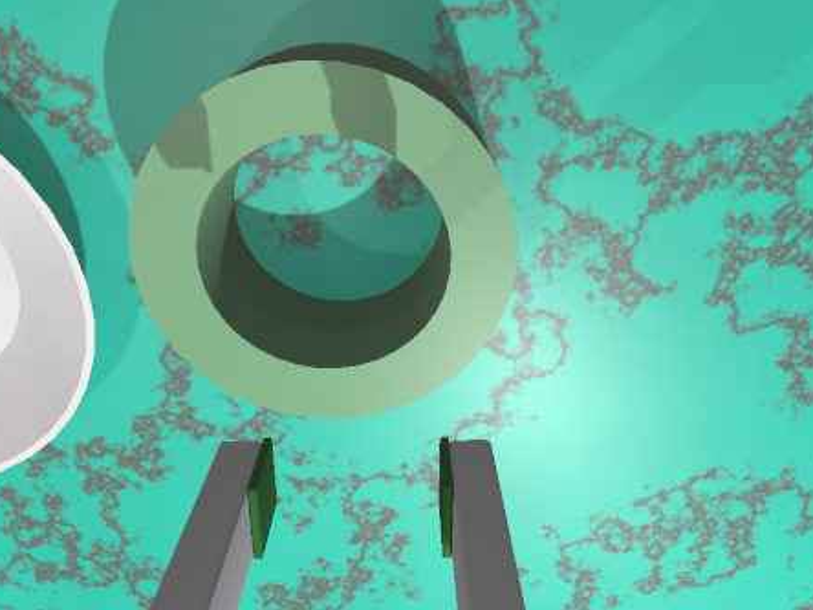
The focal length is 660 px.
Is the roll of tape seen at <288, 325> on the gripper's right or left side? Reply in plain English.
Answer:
To center on the roll of tape seen at <288, 325>, the arm must translate left.
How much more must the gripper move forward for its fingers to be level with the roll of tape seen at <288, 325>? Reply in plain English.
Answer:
For the fingertips to be even with the roll of tape seen at <288, 325>, the arm must advance 8.9 cm.
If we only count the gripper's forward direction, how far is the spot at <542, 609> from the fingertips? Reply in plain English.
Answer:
Along the tool axis, the spot at <542, 609> sits beyond the tool tip by 12.6 cm.
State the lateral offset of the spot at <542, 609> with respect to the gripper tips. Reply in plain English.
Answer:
Compared with the fingertips, the spot at <542, 609> sits off to the side by 7.8 cm to the right.
